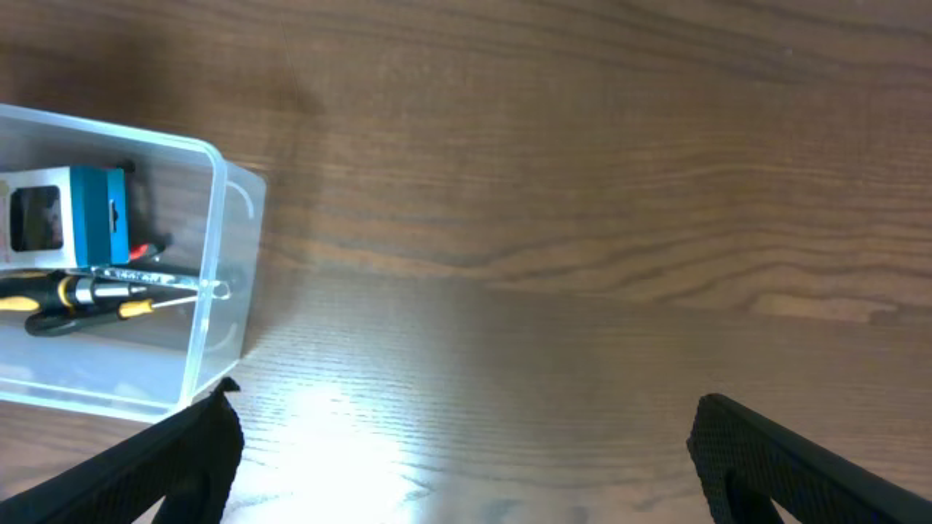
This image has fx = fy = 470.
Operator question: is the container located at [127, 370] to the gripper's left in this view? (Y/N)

Y

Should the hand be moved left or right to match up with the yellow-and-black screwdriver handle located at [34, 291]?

Left

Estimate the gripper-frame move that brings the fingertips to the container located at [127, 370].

Left: 28.8 cm, down: 18.1 cm and forward: 25.1 cm

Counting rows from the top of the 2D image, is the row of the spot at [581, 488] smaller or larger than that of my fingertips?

Larger

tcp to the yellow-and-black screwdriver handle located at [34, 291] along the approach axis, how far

Approx. 24.6 cm

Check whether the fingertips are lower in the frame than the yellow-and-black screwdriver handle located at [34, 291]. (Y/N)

Y

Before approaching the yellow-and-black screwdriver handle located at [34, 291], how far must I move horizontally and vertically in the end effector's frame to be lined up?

Left: 33.4 cm and down: 10.2 cm

